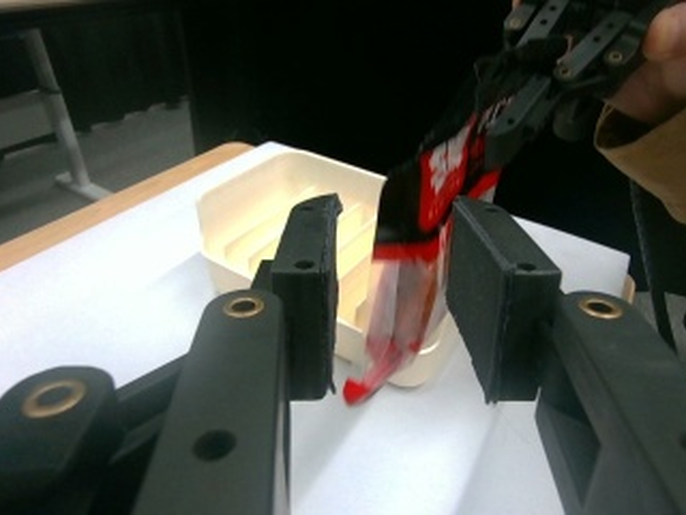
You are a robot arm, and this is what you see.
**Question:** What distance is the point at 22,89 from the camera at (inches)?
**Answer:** It's about 81.1 in away.

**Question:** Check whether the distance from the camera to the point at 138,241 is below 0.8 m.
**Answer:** yep

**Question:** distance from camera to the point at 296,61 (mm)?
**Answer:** Somewhere near 1292 mm.

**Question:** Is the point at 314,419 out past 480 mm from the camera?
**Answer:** nope

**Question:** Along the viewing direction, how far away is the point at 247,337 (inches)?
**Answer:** Somewhere near 2.7 in.

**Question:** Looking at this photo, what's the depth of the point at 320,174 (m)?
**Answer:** Depth: 0.457 m.

